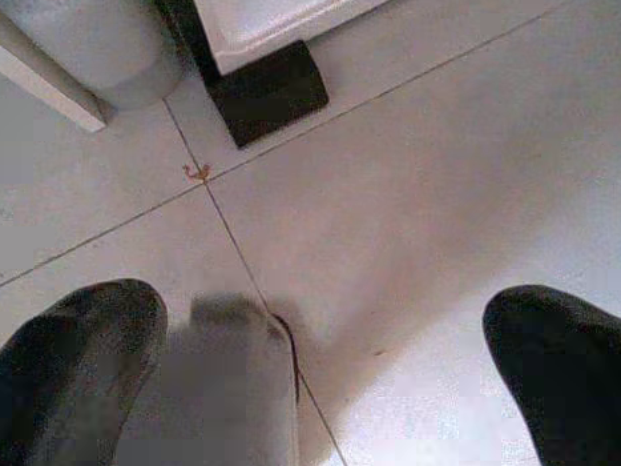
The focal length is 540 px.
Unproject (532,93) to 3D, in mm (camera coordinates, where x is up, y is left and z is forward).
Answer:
(149, -239, 586)

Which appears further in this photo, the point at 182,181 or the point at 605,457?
the point at 182,181

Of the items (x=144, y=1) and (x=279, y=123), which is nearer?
(x=144, y=1)

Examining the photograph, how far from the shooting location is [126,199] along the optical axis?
0.574 meters

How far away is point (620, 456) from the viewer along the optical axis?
69 mm

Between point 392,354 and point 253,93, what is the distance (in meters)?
0.310

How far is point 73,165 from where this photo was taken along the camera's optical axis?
1.880ft

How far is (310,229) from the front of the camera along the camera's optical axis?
578 mm

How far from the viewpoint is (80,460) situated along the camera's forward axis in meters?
0.068

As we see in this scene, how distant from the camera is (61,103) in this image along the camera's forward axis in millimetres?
480

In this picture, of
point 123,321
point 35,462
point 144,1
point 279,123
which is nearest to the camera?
point 35,462

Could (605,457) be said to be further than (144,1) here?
No

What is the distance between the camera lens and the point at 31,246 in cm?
57.2

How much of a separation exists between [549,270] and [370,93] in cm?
26.9

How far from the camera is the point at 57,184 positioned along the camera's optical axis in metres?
0.573

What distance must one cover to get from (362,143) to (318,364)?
0.242m

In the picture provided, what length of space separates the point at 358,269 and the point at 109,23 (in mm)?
334

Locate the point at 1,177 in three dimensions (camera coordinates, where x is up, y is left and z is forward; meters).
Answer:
(0.060, 0.338, 0.572)

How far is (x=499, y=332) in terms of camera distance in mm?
101

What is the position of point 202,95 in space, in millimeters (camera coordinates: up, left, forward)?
(148, 116, 575)

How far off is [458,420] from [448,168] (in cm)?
26.8

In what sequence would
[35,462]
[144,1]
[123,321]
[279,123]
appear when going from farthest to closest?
[279,123]
[144,1]
[123,321]
[35,462]

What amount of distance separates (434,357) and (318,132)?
0.270 m
